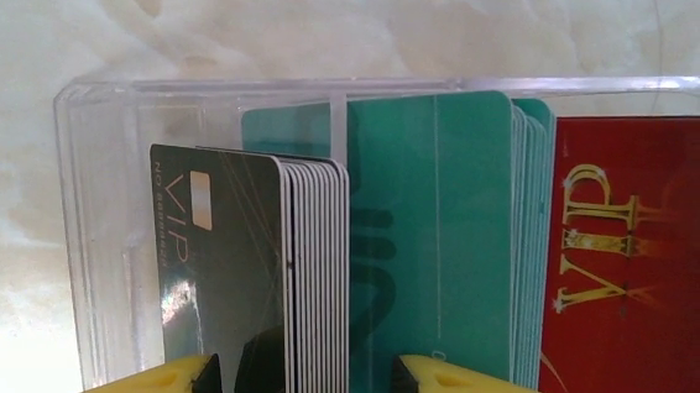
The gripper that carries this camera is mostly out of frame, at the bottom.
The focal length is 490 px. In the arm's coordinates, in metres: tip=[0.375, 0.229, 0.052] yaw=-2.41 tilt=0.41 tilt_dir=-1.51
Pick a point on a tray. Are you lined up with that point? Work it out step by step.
Tray: pixel (94, 203)
Going straight down, the gripper lands at: (307, 379)
Offset right in the image: about -0.042 m
Offset up in the image: about 0.030 m
Image right, in the arm's axes = (cos(yaw), sin(yaw)) = (cos(-2.41), sin(-2.41)) = (-0.744, -0.668)
Image up, in the arm's axes = (-sin(yaw), cos(yaw)) = (0.668, -0.744)
Move = offset right * image right + offset up * image up = -0.042 * (-0.744, -0.668) + 0.030 * (0.668, -0.744) = (0.051, 0.006) m
Target = tip + move = (0.375, 0.229) + (0.051, 0.006) = (0.426, 0.235) m
Distance to move = sqrt(0.051^2 + 0.006^2) = 0.051 m
Lined up (within 0.02 m)? 0.051 >= 0.02, so no
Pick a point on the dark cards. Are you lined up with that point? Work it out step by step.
Dark cards: pixel (230, 265)
Going straight down, the gripper lands at: (307, 379)
Offset right in the image: about -0.014 m
Offset up in the image: about 0.023 m
Image right, in the arm's axes = (cos(yaw), sin(yaw)) = (cos(-2.41), sin(-2.41)) = (-0.744, -0.668)
Image up, in the arm's axes = (-sin(yaw), cos(yaw)) = (0.668, -0.744)
Move = offset right * image right + offset up * image up = -0.014 * (-0.744, -0.668) + 0.023 * (0.668, -0.744) = (0.026, -0.008) m
Target = tip + move = (0.375, 0.229) + (0.026, -0.008) = (0.401, 0.221) m
Distance to move = sqrt(0.026^2 + (-0.008)^2) = 0.027 m
Lined up (within 0.02 m)? 0.027 >= 0.02, so no
